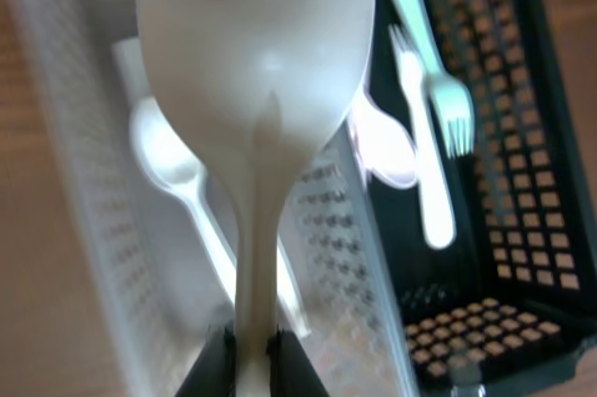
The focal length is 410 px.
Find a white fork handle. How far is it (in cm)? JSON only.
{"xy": [435, 195], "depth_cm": 27.9}
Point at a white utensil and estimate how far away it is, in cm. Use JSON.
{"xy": [448, 91], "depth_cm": 26.1}
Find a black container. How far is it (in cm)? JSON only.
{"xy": [507, 296], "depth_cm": 26.8}
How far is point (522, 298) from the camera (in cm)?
25.9
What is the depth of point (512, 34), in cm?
22.1
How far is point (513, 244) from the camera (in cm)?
25.7
